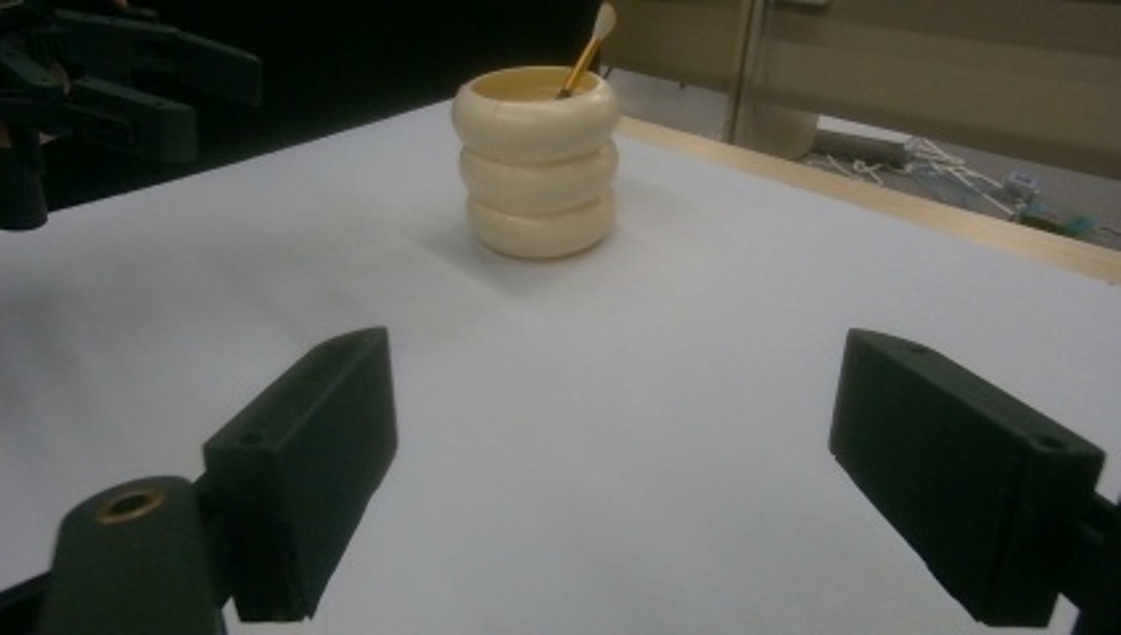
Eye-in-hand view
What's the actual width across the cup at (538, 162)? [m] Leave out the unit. 0.095
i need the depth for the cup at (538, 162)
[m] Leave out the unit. 0.331
